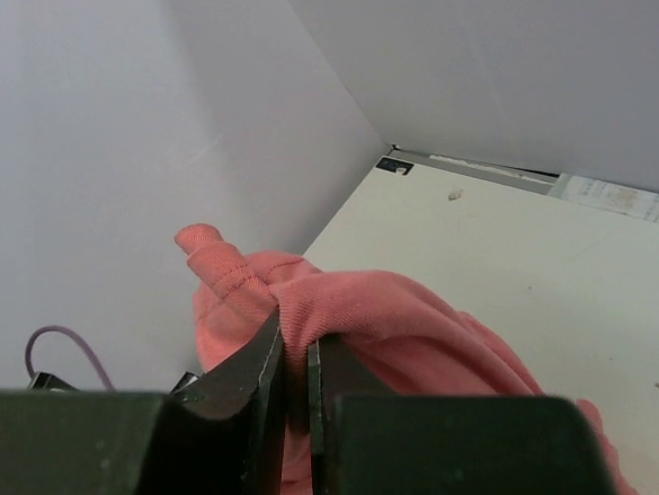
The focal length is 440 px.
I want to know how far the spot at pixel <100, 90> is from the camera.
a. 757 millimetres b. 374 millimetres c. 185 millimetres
a

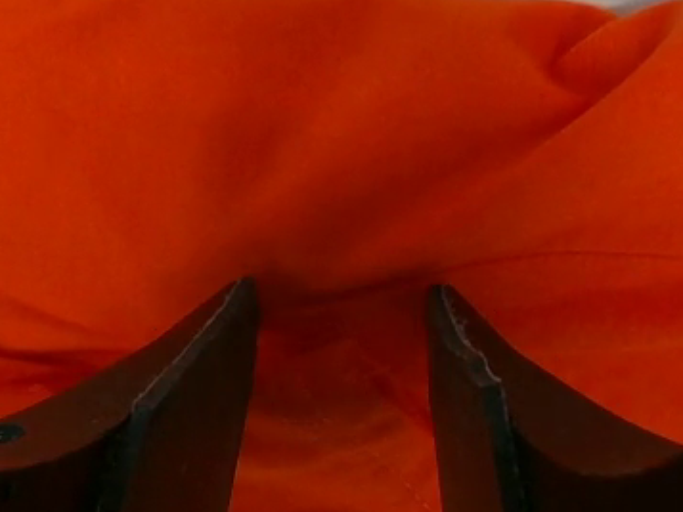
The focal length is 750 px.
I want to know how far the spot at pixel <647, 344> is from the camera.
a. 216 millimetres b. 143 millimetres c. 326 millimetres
b

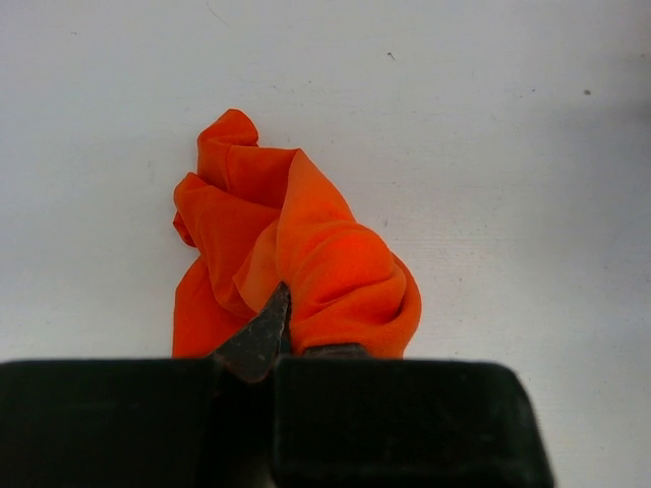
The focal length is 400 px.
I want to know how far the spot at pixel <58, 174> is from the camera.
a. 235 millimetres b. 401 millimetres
b

